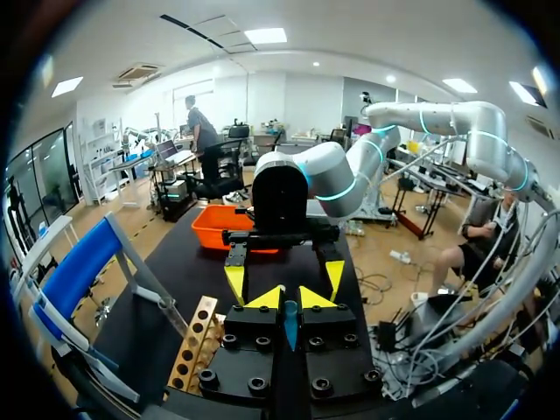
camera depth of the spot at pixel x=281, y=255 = 0.58 meters
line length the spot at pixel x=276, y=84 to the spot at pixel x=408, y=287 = 5.16 meters
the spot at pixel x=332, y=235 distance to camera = 0.23 meters
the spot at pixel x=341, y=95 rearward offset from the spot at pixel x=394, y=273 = 2.63 meters
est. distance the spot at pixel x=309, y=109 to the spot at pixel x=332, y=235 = 5.10 meters
